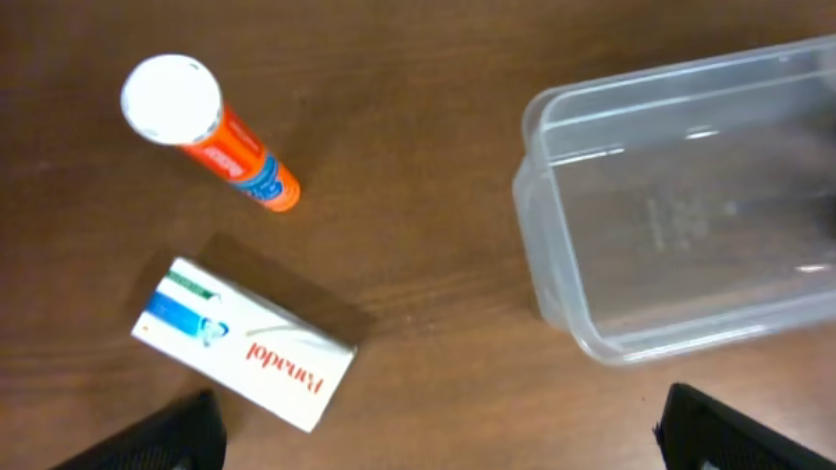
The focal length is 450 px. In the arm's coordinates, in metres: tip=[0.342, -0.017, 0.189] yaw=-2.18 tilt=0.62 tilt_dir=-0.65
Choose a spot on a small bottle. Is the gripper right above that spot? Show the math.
Small bottle: pixel (177, 111)
Going straight down, the gripper lands at: (433, 353)
Gap right in the image: about -0.099 m
Gap up in the image: about 0.095 m
Image right, in the arm's axes = (cos(yaw), sin(yaw)) = (cos(-2.18), sin(-2.18)) = (-0.572, -0.820)
Image up, in the arm's axes = (-sin(yaw), cos(yaw)) = (0.820, -0.572)
Move = gap right * image right + gap up * image up = -0.099 * (-0.572, -0.820) + 0.095 * (0.820, -0.572) = (0.135, 0.027) m
New position = tip + move = (0.342, -0.017) + (0.135, 0.027) = (0.477, 0.010) m
Length of the move = sqrt(0.135^2 + 0.027^2) = 0.138 m
Lined up (within 0.02 m)? 0.138 >= 0.02, so no
